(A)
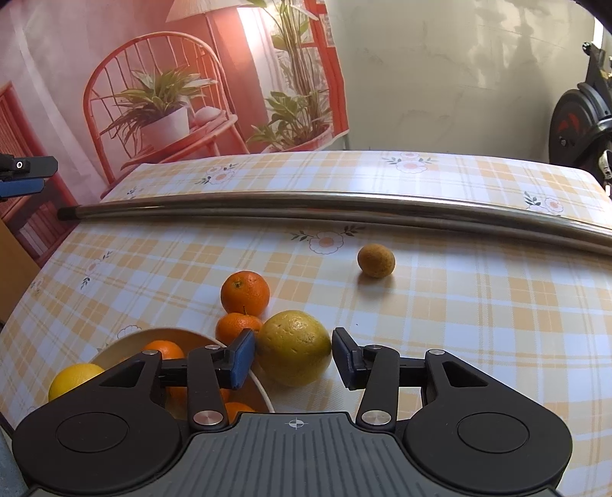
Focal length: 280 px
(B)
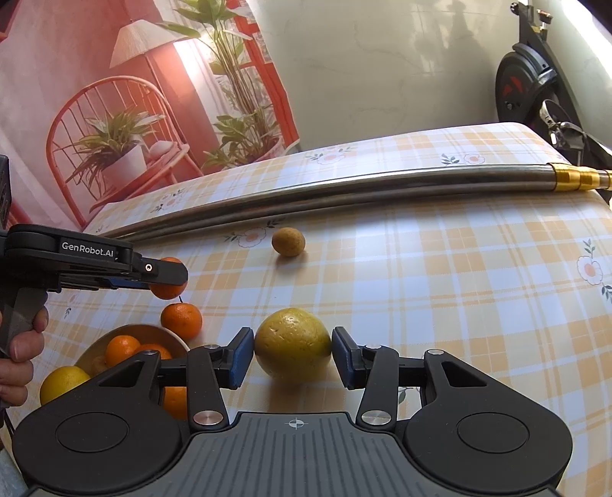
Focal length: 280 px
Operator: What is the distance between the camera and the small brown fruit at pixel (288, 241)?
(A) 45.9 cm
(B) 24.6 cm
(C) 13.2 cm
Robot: B
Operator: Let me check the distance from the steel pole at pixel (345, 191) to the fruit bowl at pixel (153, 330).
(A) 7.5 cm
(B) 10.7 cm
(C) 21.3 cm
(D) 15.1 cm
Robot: C
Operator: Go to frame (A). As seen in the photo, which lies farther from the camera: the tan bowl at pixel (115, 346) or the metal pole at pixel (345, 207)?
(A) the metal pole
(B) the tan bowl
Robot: A
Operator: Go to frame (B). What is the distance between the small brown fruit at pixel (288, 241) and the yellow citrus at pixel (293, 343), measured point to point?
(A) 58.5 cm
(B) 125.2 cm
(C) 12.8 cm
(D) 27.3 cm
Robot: C
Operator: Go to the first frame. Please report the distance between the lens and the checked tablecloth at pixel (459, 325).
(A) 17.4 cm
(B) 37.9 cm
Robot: A
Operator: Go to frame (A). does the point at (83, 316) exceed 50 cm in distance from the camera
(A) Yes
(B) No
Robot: B
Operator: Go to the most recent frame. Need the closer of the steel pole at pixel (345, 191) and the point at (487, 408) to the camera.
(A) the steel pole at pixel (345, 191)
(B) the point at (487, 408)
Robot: B
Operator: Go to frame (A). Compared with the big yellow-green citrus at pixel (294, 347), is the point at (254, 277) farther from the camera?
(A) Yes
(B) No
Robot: A
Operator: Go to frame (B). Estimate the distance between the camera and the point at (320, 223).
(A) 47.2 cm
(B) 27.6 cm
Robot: B
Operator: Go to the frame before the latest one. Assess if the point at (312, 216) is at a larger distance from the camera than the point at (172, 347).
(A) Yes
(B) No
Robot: A
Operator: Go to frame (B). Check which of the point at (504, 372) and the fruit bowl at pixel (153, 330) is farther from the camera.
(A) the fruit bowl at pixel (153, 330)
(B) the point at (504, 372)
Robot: A
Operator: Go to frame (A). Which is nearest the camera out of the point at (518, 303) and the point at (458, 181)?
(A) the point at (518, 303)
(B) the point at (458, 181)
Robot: A
